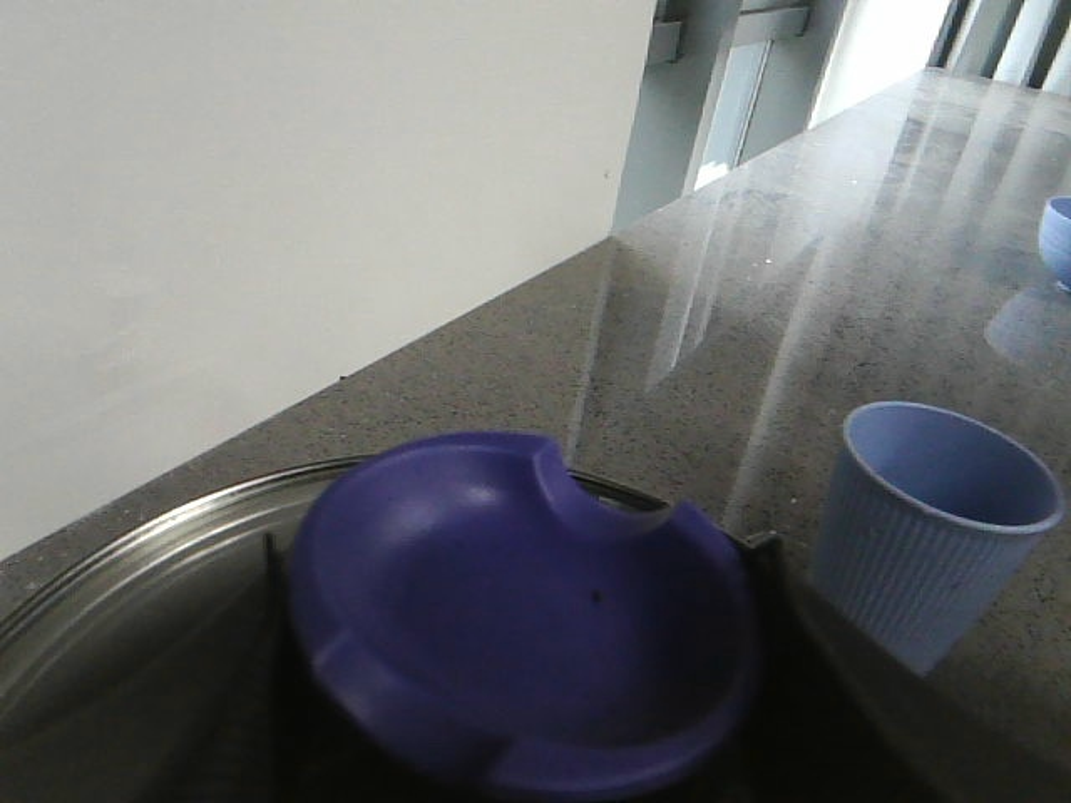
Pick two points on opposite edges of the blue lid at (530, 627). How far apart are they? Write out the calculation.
Physical span ~ 6.1 cm
Opposite edges: (303, 520), (736, 724)
Apparent span = sqrt((736 - 303)**2 + (724 - 520)**2) = 479 px
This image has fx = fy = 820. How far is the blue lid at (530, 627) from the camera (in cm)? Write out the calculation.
Distance from the camera = focal length * physical span / apparent span = 820 * 6.1 / 479 = 10.4 cm
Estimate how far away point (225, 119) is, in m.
0.354
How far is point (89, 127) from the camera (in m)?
0.306
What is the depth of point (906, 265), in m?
0.817
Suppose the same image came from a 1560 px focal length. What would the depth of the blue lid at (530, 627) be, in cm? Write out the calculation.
Distance from the camera = focal length * physical span / apparent span = 1560 * 6.1 / 479 = 19.9 cm
